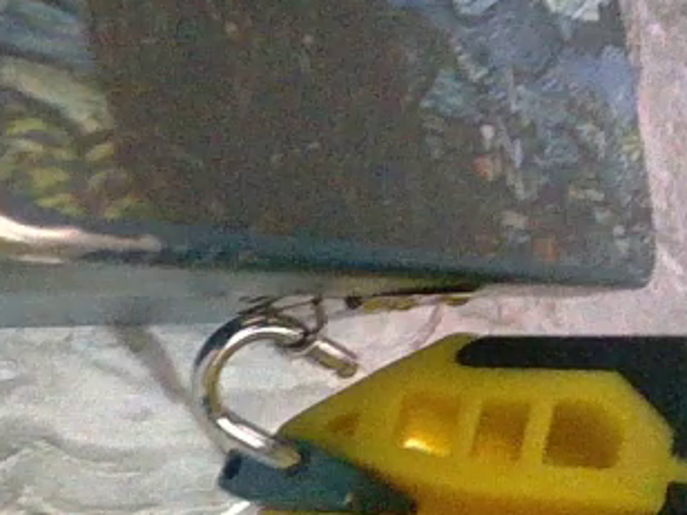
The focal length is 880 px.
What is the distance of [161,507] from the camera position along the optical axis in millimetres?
161

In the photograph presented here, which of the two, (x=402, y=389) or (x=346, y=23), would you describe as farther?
(x=402, y=389)

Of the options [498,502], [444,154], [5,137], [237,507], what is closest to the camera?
[5,137]

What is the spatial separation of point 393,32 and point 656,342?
6.3 centimetres

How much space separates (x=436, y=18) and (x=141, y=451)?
0.309ft

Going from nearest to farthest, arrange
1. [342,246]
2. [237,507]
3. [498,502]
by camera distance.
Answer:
[342,246] → [498,502] → [237,507]

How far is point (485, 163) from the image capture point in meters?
0.119

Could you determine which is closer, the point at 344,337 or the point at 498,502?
the point at 498,502

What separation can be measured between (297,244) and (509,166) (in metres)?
0.055

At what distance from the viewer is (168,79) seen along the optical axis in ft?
0.223

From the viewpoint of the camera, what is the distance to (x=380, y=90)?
0.319ft

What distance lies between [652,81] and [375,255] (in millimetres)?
504

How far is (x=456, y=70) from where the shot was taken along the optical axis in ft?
0.379

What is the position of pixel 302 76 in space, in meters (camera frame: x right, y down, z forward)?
(-0.004, -0.017, 0.084)

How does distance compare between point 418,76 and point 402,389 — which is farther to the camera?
point 402,389

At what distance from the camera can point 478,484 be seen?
13.2 cm

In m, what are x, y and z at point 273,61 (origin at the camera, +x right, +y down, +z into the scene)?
(-0.007, -0.018, 0.081)

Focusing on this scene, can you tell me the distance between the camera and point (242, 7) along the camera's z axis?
7.8 cm

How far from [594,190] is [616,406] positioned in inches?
1.73

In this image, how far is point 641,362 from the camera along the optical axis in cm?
13.2

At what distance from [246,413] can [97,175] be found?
0.132 m

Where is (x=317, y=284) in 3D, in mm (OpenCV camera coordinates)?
(-3, 3, 98)

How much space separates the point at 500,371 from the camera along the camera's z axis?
5.53 inches
